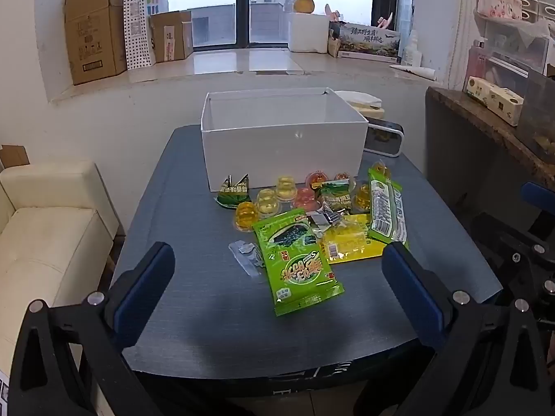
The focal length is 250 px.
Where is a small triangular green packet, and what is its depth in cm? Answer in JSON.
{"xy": [235, 192], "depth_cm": 39.5}
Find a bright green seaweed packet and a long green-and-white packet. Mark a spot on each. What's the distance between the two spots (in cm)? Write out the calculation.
Bright green seaweed packet: at (297, 264), depth ≈ 28.4 cm
Long green-and-white packet: at (385, 211), depth ≈ 35.4 cm
Difference across the image ≈ 14.7 cm
Depth difference = 35.4 − 28.4 = 7.0 cm
Total distance = √(difference across the image² + depth difference²) = √(14.7² + 7.0²) = 16.3 cm
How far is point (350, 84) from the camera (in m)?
0.73
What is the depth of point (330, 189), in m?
0.41
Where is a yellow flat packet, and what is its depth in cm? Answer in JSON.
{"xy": [350, 244], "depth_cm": 32.9}
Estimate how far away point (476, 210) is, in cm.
118.5
